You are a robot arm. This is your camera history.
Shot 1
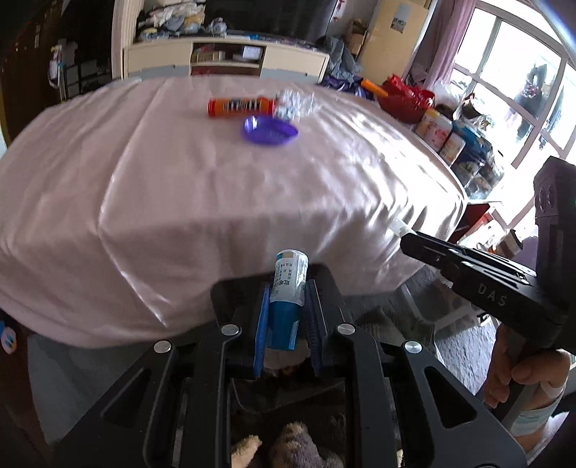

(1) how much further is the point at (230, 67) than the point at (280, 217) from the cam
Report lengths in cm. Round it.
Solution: 106 centimetres.
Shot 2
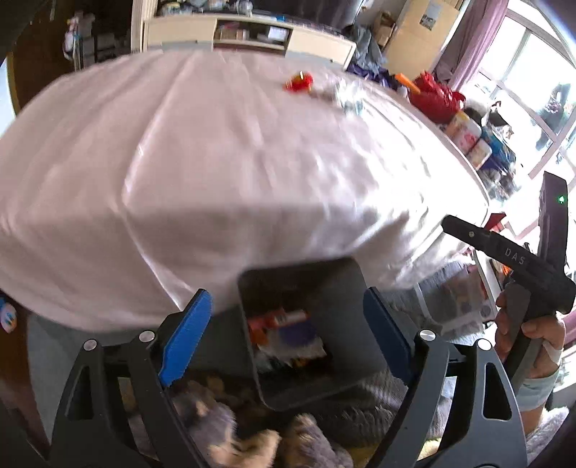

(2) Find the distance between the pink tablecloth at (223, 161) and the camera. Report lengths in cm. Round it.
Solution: 17 centimetres.
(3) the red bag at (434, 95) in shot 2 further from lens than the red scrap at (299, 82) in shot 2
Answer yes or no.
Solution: Yes.
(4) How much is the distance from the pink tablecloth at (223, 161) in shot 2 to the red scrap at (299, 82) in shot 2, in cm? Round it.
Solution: 23 centimetres.
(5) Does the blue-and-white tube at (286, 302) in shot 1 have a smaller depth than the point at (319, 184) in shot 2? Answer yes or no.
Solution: Yes.
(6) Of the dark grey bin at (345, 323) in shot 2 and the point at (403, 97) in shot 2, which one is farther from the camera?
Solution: The point at (403, 97) in shot 2.
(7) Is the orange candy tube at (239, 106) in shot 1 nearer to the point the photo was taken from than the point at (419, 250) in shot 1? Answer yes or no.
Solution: No.
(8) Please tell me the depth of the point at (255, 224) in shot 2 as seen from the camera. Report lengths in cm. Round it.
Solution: 18 centimetres.
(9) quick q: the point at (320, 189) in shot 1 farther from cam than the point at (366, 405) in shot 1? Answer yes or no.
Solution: Yes.
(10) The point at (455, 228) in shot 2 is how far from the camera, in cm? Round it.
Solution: 17 centimetres.
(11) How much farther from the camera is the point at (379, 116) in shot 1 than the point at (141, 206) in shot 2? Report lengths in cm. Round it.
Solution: 38 centimetres.
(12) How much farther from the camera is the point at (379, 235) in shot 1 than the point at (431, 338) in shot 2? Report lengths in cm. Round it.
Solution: 24 centimetres.
